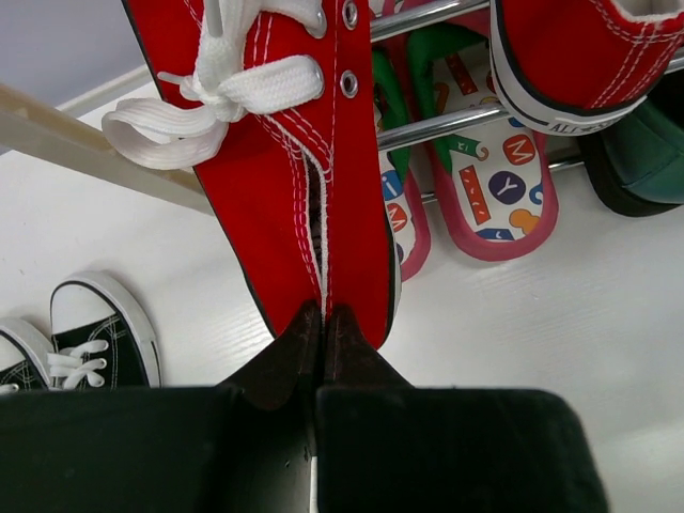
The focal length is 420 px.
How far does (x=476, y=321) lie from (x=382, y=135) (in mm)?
225

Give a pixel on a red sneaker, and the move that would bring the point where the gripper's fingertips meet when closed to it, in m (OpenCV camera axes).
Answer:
[310, 182], offset (-0.005, -0.042, -0.016)

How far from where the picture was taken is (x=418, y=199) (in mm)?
331

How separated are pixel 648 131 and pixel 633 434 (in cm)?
24.6

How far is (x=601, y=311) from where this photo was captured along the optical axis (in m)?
0.35

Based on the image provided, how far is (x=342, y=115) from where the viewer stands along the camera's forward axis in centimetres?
12.8

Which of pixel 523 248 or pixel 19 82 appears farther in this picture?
pixel 19 82

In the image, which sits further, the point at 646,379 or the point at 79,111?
the point at 79,111

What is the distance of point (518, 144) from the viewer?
0.31 m

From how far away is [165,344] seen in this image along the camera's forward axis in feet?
1.38

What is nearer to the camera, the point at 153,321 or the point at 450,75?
the point at 450,75

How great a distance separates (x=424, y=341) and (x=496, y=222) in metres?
0.13

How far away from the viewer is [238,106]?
4.72 inches

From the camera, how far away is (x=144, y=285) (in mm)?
429

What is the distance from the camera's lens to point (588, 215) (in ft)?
1.18

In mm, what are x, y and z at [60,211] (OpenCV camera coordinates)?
(-310, -56, 451)

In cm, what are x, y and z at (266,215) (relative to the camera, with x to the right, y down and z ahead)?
(-2.6, -1.6, 14.1)

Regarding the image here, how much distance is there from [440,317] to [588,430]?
153mm
